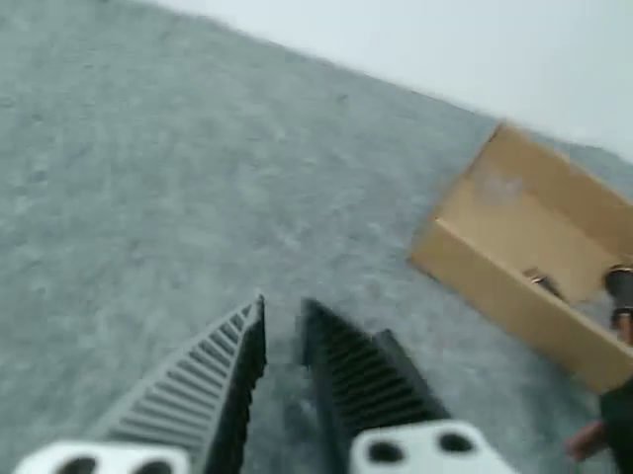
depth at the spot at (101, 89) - 0.248 metres
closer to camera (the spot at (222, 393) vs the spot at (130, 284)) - the spot at (222, 393)
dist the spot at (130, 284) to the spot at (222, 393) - 0.130 metres
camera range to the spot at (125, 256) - 0.208 metres
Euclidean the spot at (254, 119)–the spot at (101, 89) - 0.087 metres
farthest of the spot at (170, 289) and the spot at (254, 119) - the spot at (254, 119)
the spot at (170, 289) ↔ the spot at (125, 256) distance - 0.026 metres
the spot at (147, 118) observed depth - 0.250 metres
